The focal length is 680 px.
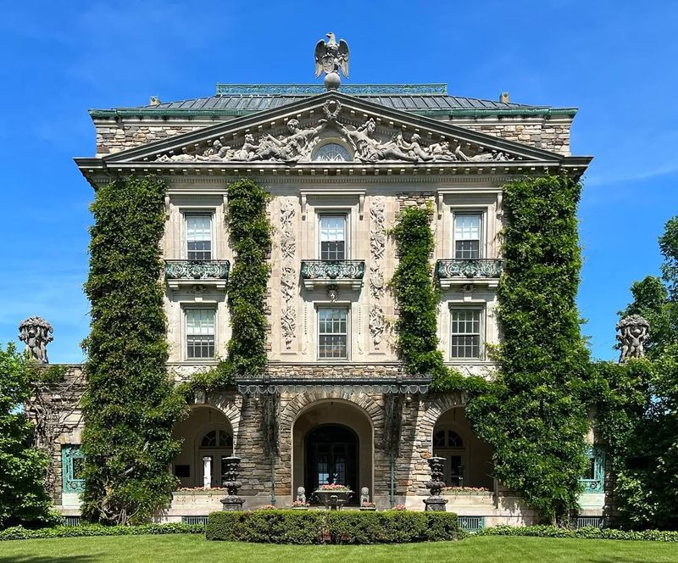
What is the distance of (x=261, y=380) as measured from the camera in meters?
22.2

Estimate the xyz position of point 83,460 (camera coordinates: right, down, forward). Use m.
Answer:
(-8.89, 6.23, 23.80)

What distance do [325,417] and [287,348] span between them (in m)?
3.45

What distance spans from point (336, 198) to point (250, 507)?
11.3 meters

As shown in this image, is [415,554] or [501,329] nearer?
[415,554]

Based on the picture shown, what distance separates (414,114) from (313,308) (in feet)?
26.4

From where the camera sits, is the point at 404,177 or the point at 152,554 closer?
the point at 152,554

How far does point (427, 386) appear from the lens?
22391 mm

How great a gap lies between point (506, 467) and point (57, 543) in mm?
14076

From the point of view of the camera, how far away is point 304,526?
1841 cm

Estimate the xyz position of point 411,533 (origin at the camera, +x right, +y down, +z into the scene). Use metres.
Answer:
(1.96, 6.83, 18.53)

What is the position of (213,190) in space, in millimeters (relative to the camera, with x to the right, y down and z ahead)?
(-4602, -3331, 25016)

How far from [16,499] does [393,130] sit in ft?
59.0

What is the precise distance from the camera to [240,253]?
2448 centimetres

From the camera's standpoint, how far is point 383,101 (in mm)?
30047

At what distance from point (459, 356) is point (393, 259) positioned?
13.9 ft

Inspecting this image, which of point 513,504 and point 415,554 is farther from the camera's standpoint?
point 513,504

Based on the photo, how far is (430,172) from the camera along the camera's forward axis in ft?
81.6

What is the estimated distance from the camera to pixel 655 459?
2209 cm

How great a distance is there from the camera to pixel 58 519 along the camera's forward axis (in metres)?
22.9

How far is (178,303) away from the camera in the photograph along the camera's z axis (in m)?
24.6
